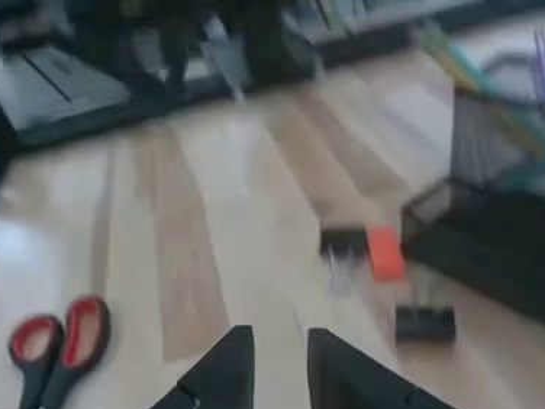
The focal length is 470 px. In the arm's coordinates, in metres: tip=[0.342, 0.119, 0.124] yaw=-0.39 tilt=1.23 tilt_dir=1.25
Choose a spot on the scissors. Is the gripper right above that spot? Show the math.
Scissors: at (55, 367)
Going straight down, the gripper lands: below the picture
Gap right in the picture ≈ -0.159 m
Gap up in the picture ≈ 0.118 m
Picture right, in the arm's axes = (cos(yaw), sin(yaw)) = (cos(-0.39), sin(-0.39)) = (0.925, -0.380)
Picture up, in the arm's axes = (-sin(yaw), cos(yaw)) = (0.380, 0.925)
Move = gap right * picture right + gap up * picture up = -0.159 * (0.925, -0.380) + 0.118 * (0.380, 0.925) = (-0.102, 0.170) m
Goal = tip + move = (0.342, 0.119) + (-0.102, 0.170) = (0.240, 0.289) m
Length of the move = sqrt((-0.102)^2 + 0.170^2) = 0.198 m
Lined up (within 0.02 m)? 0.198 >= 0.02, so no
